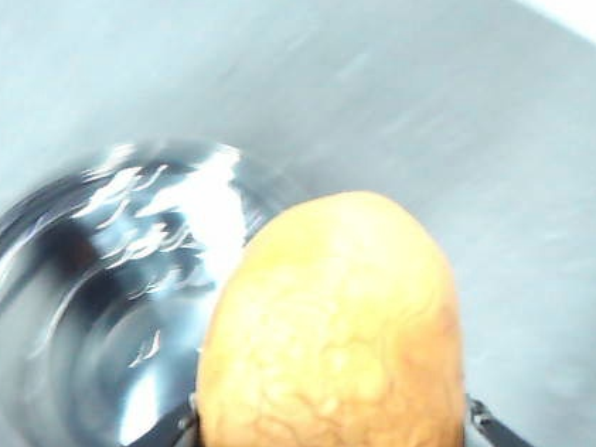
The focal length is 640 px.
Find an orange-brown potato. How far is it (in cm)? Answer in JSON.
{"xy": [329, 389], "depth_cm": 10.7}
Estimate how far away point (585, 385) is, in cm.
50.8
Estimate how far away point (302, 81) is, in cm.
63.1
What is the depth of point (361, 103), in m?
0.620
